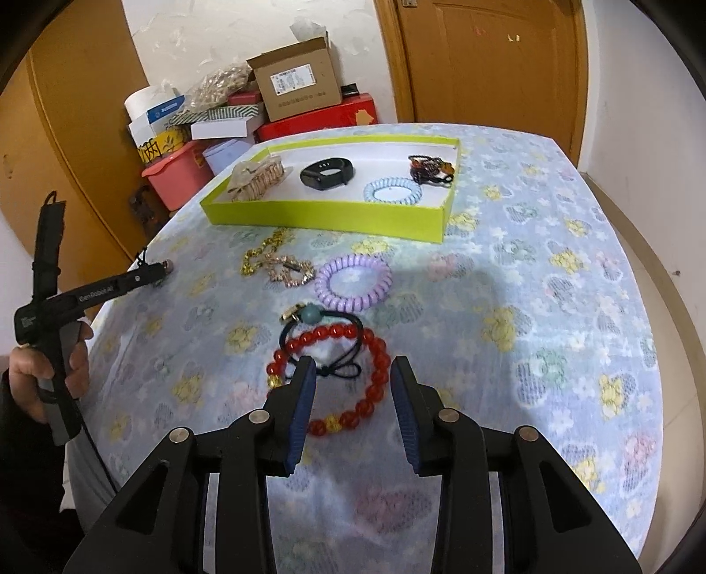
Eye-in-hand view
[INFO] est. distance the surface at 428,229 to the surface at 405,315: 70 millimetres
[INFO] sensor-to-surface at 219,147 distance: 692 millimetres
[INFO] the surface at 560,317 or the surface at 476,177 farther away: the surface at 476,177
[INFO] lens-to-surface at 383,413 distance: 131 millimetres
